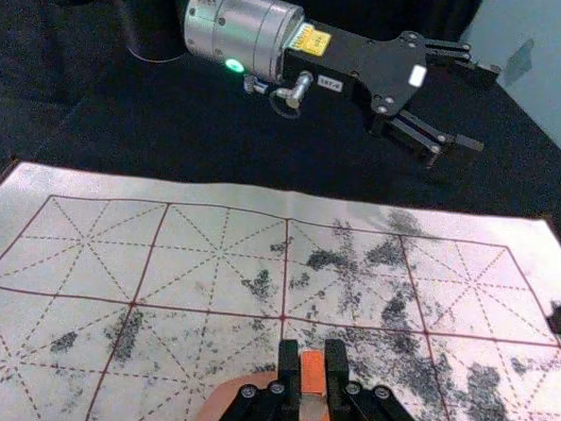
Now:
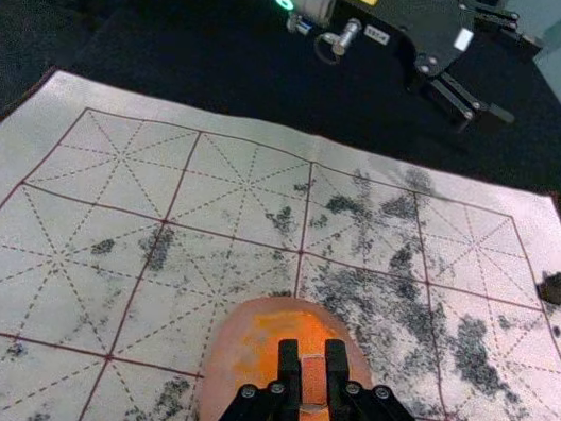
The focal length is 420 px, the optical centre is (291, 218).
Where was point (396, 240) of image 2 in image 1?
[386, 290]
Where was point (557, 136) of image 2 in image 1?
[539, 158]
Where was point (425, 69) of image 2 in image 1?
[383, 110]
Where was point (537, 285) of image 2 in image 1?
[547, 318]
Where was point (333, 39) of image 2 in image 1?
[285, 94]
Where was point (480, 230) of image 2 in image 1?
[475, 265]
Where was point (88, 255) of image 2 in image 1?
[47, 354]
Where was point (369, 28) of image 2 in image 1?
[321, 78]
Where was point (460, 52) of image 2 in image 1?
[416, 88]
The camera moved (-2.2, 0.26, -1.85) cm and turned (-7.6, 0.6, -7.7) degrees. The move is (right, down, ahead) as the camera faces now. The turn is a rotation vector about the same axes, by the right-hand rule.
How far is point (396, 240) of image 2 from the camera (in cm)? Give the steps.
In image 1: (386, 290)
Lens distortion: small
Corrected for the turn = (386, 290) rotated by (7.6, -0.6, 7.7) degrees = (373, 245)
Parallax in x = 373 - 396 = -23 px
Pixels from centre = 373 - 291 = 82 px
Depth = (focal length * move right - pixels from centre * move ahead) / parallax = (420 * (-2.2) - 82 * (-1.85)) / (-23) = (-924 - (-151.7)) / (-23) = -772.3 / (-23) = 33.6 cm
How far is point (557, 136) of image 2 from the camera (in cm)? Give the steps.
In image 1: (539, 158)
Lens distortion: small
Corrected for the turn = (539, 158) rotated by (7.6, -0.6, 7.7) degrees = (548, 135)
Parallax in x = 548 - 557 = -9 px, too small to triangulate
Estimated depth ~ 51.8 cm
